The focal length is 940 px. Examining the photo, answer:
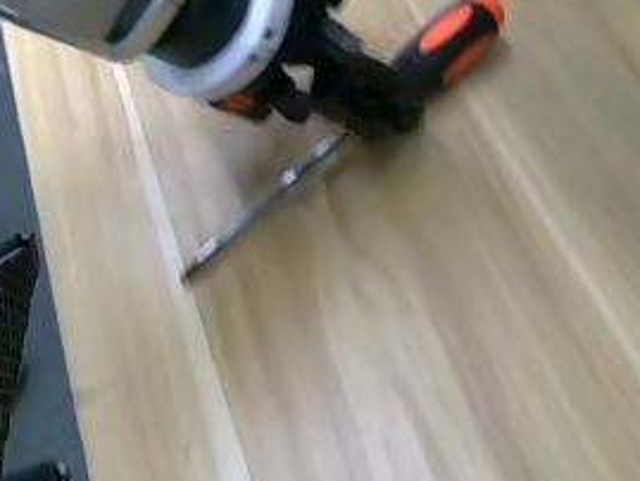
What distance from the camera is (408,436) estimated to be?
1.082 feet

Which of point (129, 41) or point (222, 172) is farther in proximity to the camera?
point (222, 172)

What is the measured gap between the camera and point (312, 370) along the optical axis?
347mm

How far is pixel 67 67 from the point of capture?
0.447 meters

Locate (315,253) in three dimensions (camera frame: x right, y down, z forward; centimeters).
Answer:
(-0.2, 0.5, 37.5)

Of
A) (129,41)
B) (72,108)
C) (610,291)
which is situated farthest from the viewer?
(72,108)

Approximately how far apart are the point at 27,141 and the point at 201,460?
179 millimetres

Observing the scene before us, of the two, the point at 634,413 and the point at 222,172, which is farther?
the point at 222,172

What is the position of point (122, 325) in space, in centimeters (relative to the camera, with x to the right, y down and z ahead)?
(-7.7, 3.3, 36.6)

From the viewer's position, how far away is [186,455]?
0.334 m

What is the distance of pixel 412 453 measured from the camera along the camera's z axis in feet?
1.071

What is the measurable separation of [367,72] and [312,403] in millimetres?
126

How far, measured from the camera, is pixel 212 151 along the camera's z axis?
40.9 centimetres

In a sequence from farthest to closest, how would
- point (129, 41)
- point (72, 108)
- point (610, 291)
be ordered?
point (72, 108), point (610, 291), point (129, 41)

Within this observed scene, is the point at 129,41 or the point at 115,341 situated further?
the point at 115,341

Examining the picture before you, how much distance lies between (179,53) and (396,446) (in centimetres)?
15.3

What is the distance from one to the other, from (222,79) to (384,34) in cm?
14.2

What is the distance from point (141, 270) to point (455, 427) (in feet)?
0.453

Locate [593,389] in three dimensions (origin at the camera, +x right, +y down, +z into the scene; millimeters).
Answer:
(93, 50, 333)

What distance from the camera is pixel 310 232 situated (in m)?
0.381

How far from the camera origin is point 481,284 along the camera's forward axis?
1.181ft

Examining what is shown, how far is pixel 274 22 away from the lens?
1.008 ft

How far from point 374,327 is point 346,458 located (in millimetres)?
51
